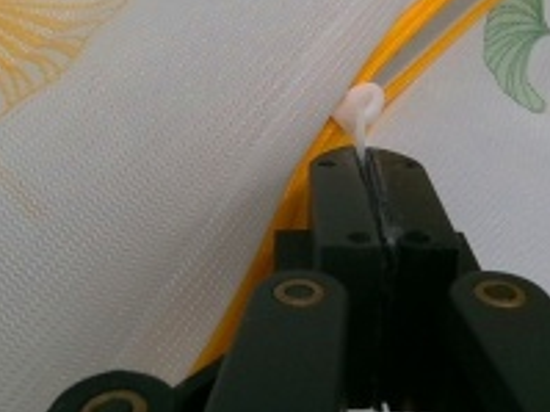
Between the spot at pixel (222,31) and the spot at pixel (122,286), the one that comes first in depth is the spot at pixel (122,286).
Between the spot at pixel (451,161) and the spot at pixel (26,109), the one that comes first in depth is the spot at pixel (26,109).
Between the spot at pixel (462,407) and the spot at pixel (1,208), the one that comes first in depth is the spot at pixel (462,407).
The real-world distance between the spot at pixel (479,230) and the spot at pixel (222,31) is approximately 0.084 m.
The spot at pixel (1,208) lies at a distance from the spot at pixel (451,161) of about 0.109 m.
